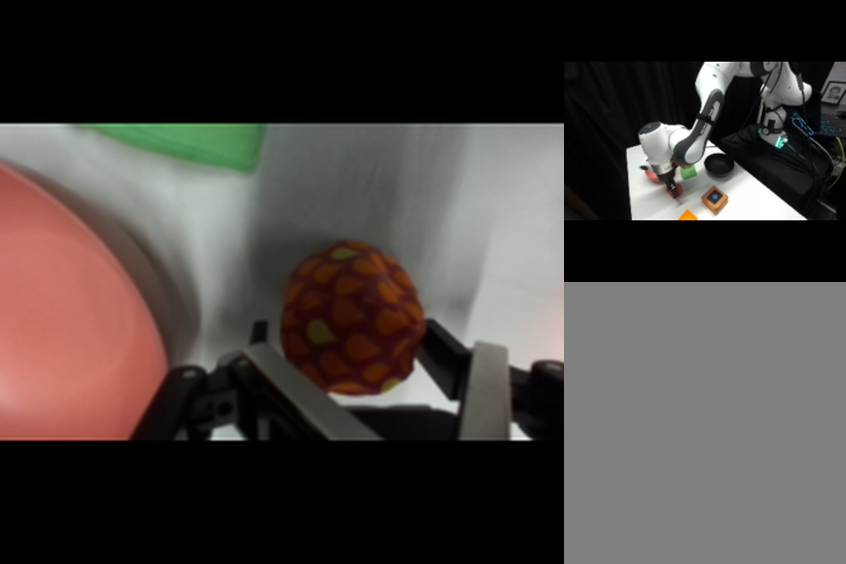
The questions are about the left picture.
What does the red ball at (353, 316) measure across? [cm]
About 5.8 cm across.

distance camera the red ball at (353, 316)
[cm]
About 12.1 cm from the camera.

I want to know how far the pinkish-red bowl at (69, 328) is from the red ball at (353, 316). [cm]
Approximately 15.8 cm.

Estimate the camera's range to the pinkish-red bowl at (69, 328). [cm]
Somewhere near 17.2 cm.

